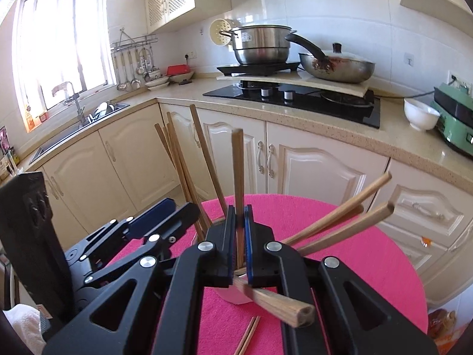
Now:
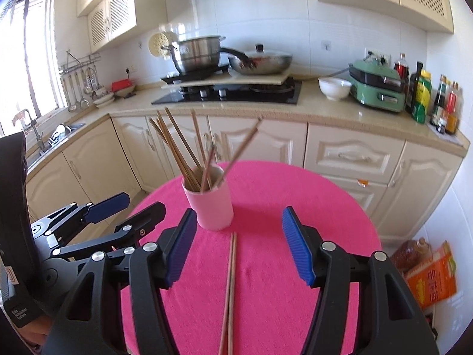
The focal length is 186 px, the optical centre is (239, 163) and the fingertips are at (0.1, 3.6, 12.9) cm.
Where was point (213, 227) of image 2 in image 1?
[230, 300]
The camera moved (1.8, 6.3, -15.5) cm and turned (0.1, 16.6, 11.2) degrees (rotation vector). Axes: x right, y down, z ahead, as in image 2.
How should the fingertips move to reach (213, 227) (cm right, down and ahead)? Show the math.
Match in image 1: (230, 300)
Lens distortion: too large to triangulate
Depth: about 34.7 cm
Right of the camera: about -5.1 cm
Down from the camera: about 12.6 cm
Offset = (right, down, depth) - fingertips = (-5.1, 12.6, 34.7) - (0.1, 3.6, 12.9) = (-5.2, 9.0, 21.8) cm
Would the fingertips close on that exact spot? no
